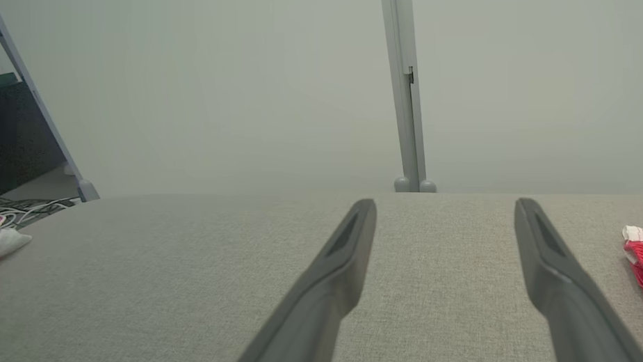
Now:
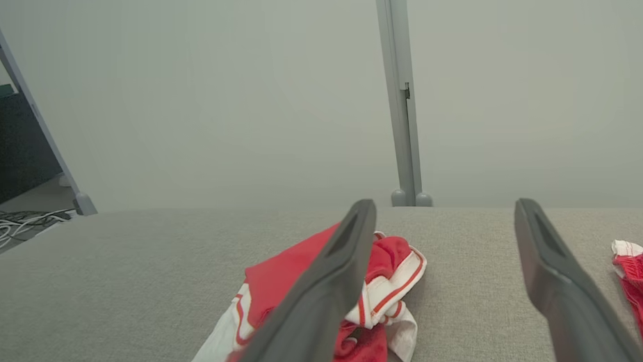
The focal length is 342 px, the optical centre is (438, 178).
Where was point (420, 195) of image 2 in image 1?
[424, 183]
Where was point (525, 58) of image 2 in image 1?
[532, 40]
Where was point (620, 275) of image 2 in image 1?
[632, 261]
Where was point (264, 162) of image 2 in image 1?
[266, 149]
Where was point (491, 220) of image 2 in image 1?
[497, 205]
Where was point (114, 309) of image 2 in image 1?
[111, 293]
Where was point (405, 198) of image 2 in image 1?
[409, 184]
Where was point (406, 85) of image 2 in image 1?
[410, 70]
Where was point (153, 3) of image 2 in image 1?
out of view
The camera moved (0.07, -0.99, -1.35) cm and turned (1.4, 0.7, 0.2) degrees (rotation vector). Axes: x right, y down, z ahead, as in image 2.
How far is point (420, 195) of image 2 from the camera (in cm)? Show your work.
Match in image 1: (424, 183)
Lens distortion: small
Without the rotation = (424, 183) rotated by (-1.4, -0.7, -0.2) degrees = (420, 191)
Shift in y = 191 - 195 = -4 px, too small to triangulate
Depth ≈ 83.4 cm
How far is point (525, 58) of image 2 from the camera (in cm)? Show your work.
Match in image 1: (532, 40)
Lens distortion: small
Without the rotation = (532, 40) rotated by (-1.4, -0.7, -0.2) degrees = (526, 50)
Shift in y = 50 - 58 = -8 px, too small to triangulate
Depth ≈ 67.4 cm
